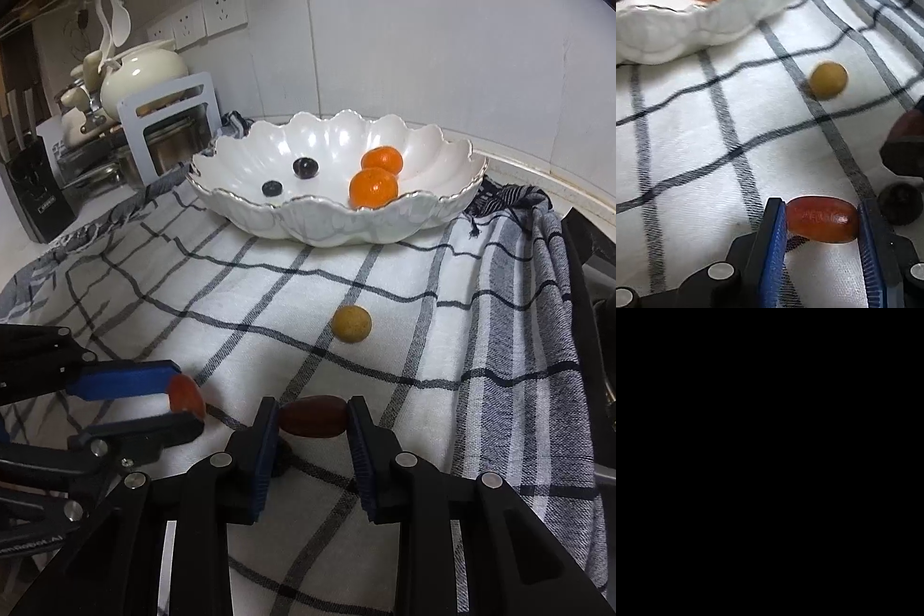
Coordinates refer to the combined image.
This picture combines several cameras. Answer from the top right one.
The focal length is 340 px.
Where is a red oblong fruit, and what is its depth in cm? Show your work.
Position in the image: (822, 219)
Edge pixels: (820, 242), (824, 196)
Apparent size = sqrt((824 - 820)^2 + (242 - 196)^2) = 46 px
Physical size ≈ 1.8 cm
Depth = focal length * physical size / apparent size = 340 * 1.8 / 46 = 13.3 cm
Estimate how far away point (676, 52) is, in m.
0.19
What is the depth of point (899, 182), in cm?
17.3
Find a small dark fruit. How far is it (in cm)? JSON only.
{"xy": [899, 201], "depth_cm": 15.4}
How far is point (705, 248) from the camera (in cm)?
14.2
